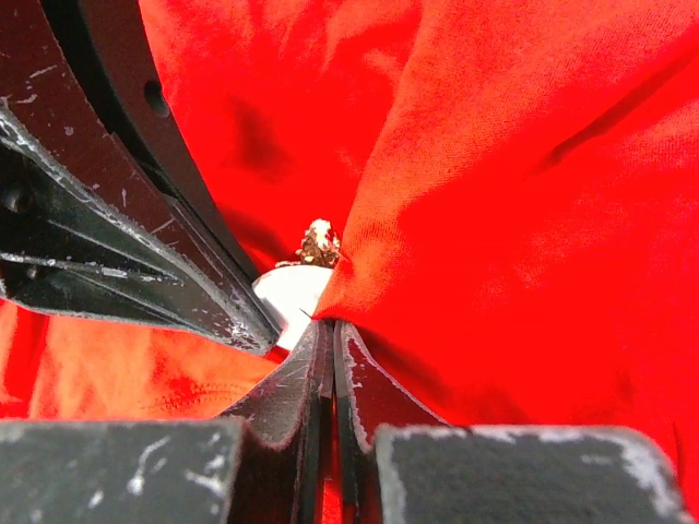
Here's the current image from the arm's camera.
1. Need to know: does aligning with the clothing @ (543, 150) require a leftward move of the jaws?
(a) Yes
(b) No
(b)
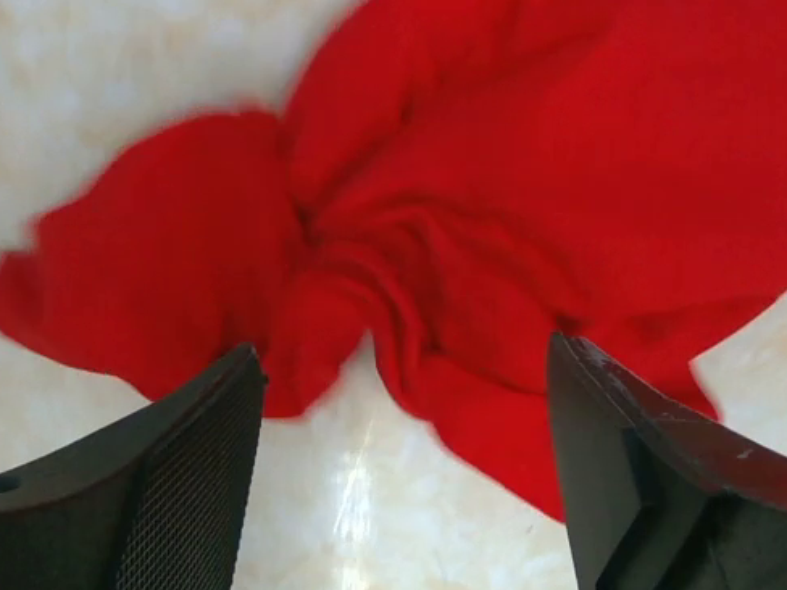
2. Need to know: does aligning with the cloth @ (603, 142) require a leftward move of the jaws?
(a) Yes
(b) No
(b)
